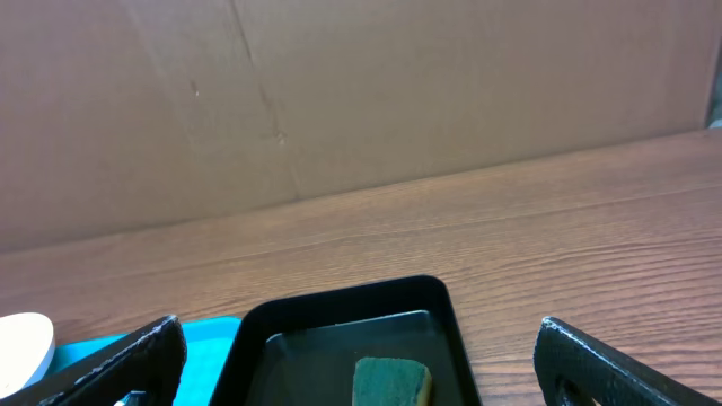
Straight-line range from the fingertips to the black tray at (307, 334): twenty-eight centimetres.
My fingers reach the sponge at (392, 381) once I move two centimetres to the right, fifteen centimetres down and eleven centimetres forward.
